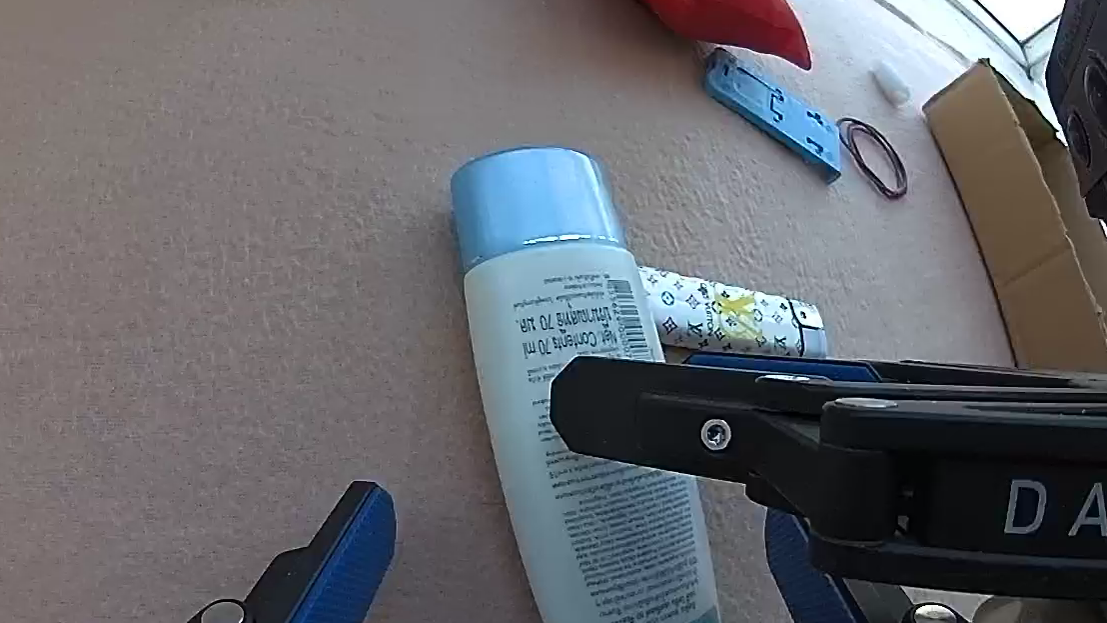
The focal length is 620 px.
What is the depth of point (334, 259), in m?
0.142
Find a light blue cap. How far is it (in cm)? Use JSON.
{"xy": [515, 200], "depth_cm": 14.3}
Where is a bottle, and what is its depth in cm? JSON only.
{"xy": [614, 552], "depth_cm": 12.2}
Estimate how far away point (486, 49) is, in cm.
19.4
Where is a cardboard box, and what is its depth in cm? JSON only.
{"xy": [1047, 254], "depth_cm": 27.9}
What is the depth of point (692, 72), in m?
0.244
